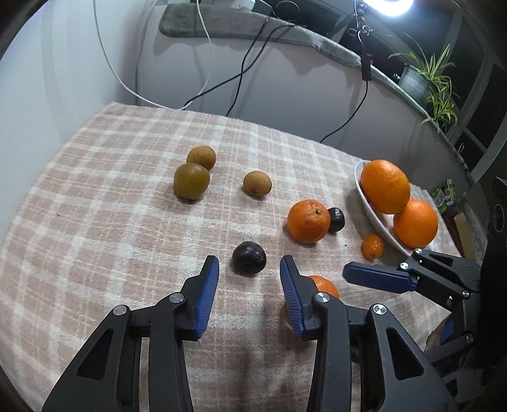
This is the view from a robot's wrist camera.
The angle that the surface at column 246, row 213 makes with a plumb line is 90°.
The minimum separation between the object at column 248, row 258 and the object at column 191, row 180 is 5.5 cm.
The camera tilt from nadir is 43°.
